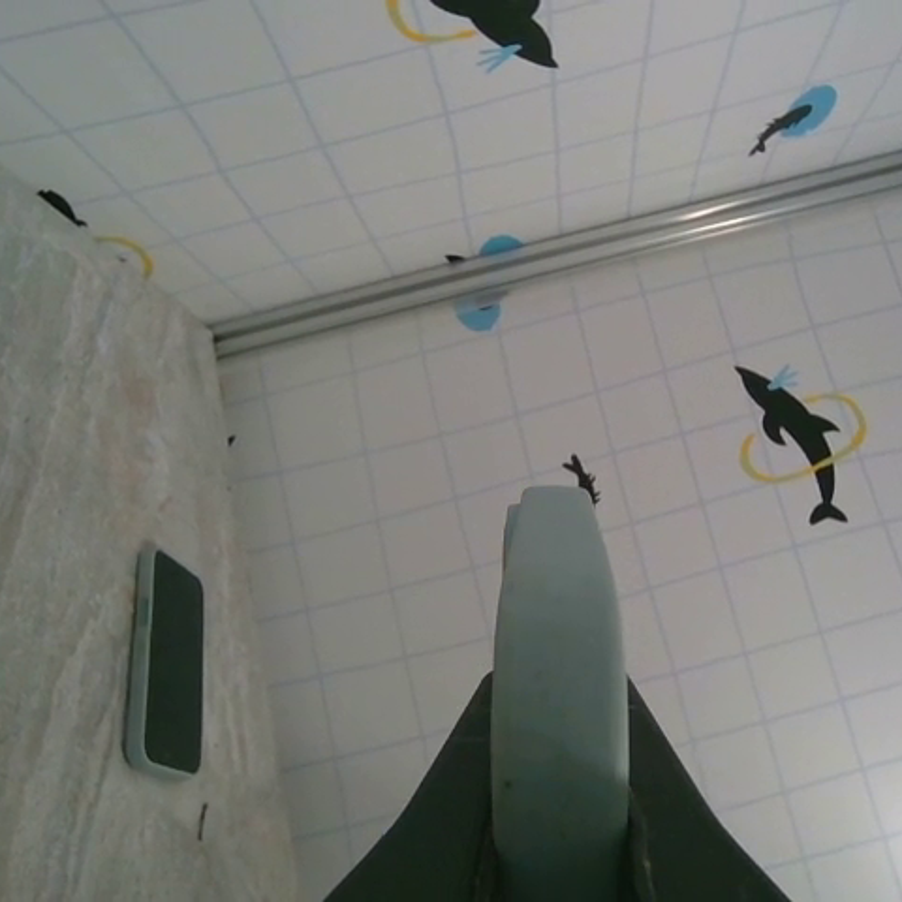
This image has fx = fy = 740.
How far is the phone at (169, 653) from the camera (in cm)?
50.7
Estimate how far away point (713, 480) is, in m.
0.756
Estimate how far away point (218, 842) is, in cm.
51.8
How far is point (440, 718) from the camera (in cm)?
71.7
